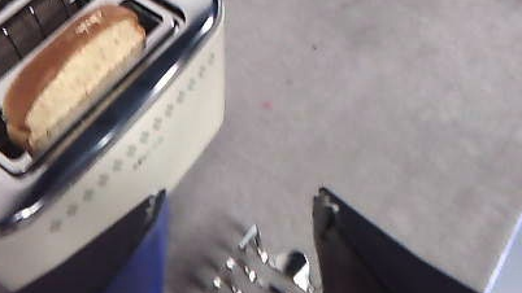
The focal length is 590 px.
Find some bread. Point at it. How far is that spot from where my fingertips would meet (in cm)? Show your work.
Where the fingertips would meet: at (240, 209), depth ≈ 13.3 cm
Bread: at (99, 44), depth ≈ 35.8 cm
Ahead = object depth - fingertip depth = 35.8 - 13.3 = 22.5 cm
Right of the fingertips ≈ -8.6 cm
Down from the fingertips ≈ -5.5 cm
Distance = √(ahead² + right² + down²) = √(22.5² + (-8.6)² + (-5.5)²) = 24.7 cm
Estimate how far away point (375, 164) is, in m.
0.563
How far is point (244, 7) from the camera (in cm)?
66.6
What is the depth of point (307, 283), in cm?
50.1
